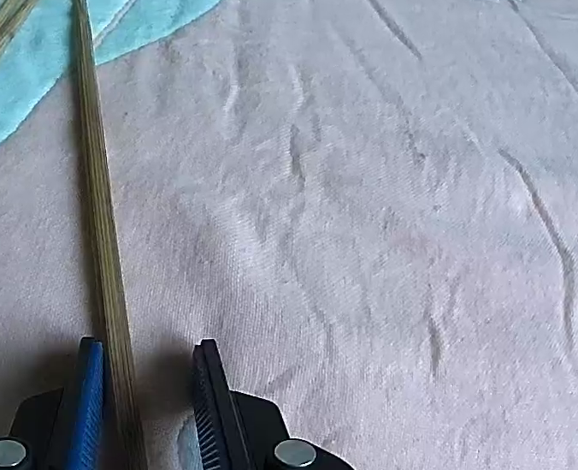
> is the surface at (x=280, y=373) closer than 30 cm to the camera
yes
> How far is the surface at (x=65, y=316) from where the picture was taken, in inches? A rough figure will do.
5
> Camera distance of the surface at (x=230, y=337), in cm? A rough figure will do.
13
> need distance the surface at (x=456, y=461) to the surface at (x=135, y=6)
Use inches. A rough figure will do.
9
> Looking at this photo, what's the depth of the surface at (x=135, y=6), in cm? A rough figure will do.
23
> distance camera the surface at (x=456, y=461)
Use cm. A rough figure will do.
12
